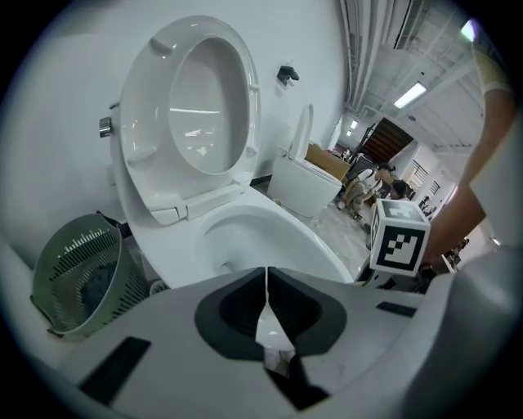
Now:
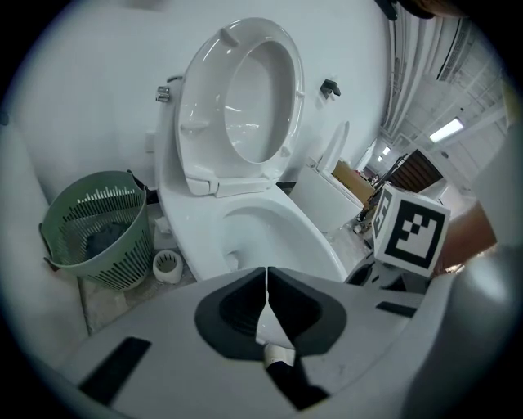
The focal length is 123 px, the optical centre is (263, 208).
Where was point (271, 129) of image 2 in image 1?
[231, 131]
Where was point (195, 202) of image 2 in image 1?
[168, 232]
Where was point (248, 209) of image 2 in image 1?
[226, 219]
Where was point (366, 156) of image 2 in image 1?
[335, 134]
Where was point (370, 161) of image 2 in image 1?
[340, 137]
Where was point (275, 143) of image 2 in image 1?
[238, 145]
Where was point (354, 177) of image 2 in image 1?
[327, 157]
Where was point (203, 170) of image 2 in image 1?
[165, 197]
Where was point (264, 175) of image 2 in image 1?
[234, 181]
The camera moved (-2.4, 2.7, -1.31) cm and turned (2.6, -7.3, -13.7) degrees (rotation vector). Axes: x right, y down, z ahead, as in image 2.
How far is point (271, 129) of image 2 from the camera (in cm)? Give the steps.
Match in image 1: (231, 131)
Lens distortion: too large to triangulate
Depth by eye ≈ 33.7 cm
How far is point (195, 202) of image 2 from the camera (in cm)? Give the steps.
Match in image 1: (168, 232)
Lens distortion: too large to triangulate
Depth by eye ≈ 24.0 cm
